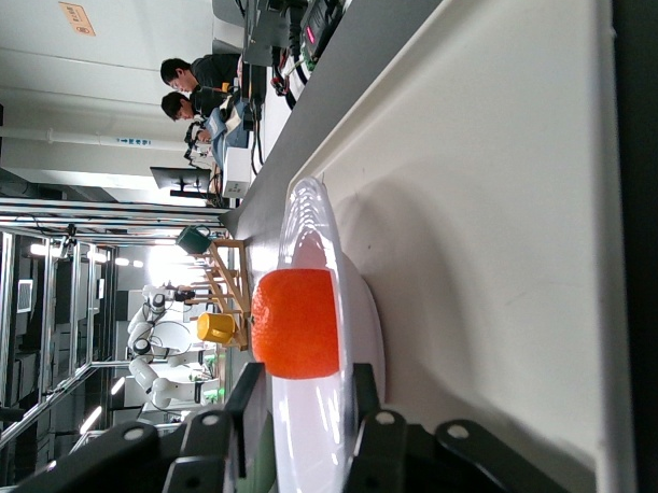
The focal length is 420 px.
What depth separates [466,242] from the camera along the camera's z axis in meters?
0.150

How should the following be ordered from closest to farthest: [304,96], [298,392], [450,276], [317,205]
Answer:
[450,276], [317,205], [298,392], [304,96]

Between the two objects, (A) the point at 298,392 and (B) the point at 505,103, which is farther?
(A) the point at 298,392

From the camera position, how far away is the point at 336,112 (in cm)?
32.3

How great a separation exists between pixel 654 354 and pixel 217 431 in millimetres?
106

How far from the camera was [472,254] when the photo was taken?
0.147m

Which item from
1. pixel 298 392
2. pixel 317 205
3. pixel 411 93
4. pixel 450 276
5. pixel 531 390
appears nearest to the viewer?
pixel 531 390

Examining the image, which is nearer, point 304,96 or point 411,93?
point 411,93

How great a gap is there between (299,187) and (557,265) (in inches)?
6.71

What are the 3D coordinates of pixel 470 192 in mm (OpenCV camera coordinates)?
(50, -19, 149)

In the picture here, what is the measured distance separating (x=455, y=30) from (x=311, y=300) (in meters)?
0.140

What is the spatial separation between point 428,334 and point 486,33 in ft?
0.378

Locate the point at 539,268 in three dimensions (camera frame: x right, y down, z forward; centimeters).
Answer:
(5.9, 0.6, 11.6)

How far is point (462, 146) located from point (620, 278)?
7.8 cm

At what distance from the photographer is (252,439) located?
0.439 feet

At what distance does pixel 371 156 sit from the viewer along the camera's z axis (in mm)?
242

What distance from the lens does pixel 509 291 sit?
128 mm

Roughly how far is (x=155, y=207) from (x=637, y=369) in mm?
1467

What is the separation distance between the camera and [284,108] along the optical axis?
2.079 feet

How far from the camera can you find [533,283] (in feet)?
0.388

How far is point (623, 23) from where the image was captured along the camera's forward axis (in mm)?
97

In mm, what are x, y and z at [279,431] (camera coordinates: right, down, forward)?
(-36, 133, 299)

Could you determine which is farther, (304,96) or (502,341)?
(304,96)
